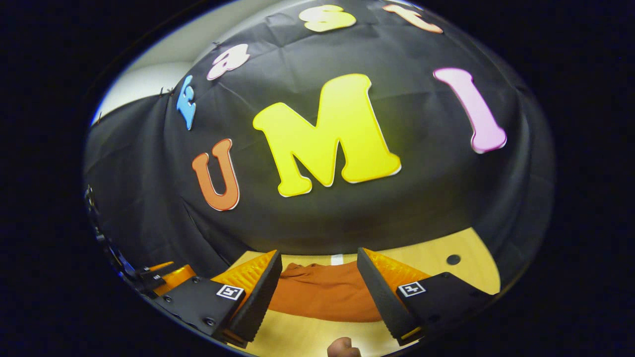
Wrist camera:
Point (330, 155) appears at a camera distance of 0.43 m.
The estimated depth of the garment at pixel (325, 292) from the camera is 0.40 m.
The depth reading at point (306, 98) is 0.40 m.
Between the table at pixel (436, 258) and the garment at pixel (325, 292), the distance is 0.40 m.
